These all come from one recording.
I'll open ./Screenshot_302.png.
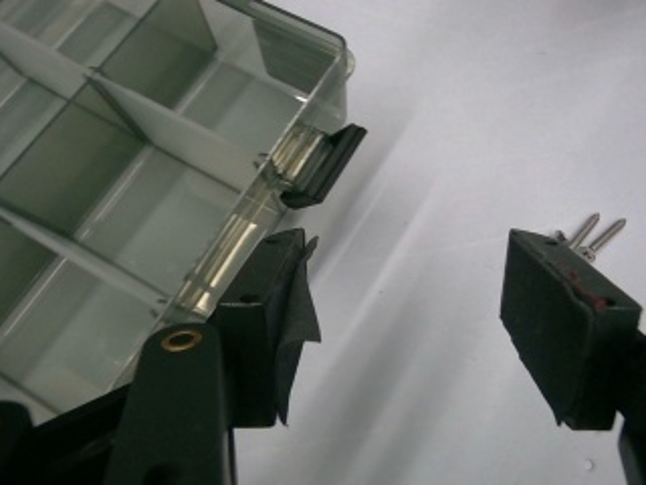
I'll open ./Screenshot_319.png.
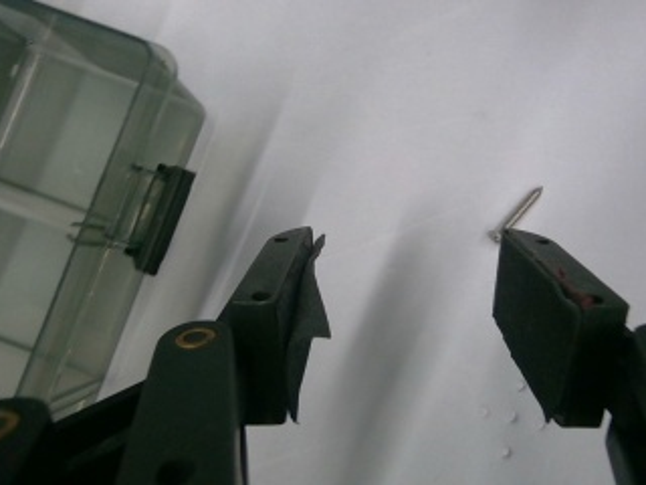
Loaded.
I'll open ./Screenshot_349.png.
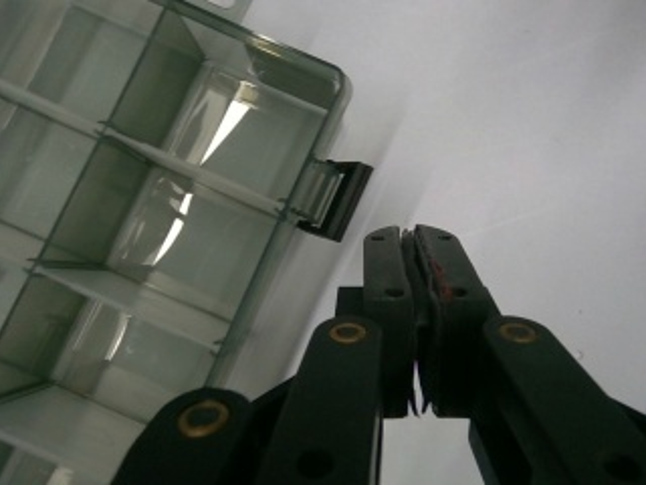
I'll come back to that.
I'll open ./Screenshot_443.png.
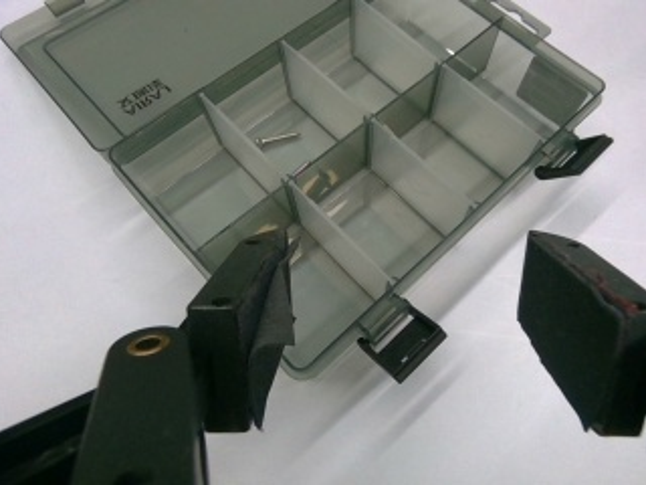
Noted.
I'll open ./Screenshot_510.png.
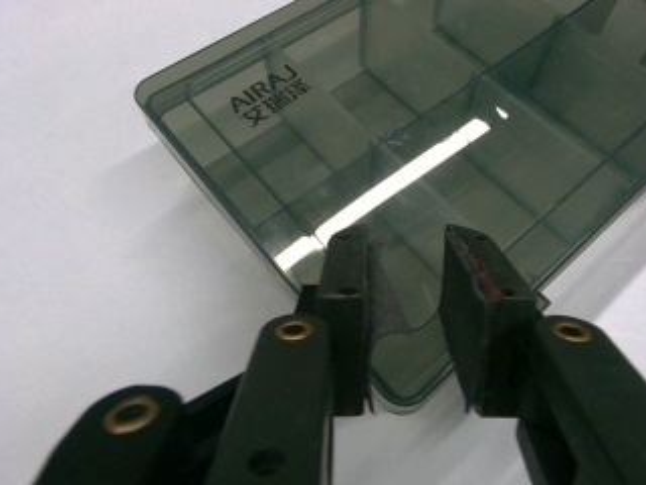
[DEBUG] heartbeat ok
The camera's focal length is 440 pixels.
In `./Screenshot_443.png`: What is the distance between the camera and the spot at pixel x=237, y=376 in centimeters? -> Estimated at 7.9 cm.
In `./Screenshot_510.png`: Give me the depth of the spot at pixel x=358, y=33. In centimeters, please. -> Depth: 20.5 cm.
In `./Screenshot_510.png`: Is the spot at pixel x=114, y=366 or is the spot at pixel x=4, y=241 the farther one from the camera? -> The spot at pixel x=4, y=241 sits farther back.
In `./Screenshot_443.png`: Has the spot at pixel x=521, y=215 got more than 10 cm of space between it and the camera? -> Yes
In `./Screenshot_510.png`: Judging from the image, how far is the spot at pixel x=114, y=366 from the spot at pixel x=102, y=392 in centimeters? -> About 0.9 cm apart.
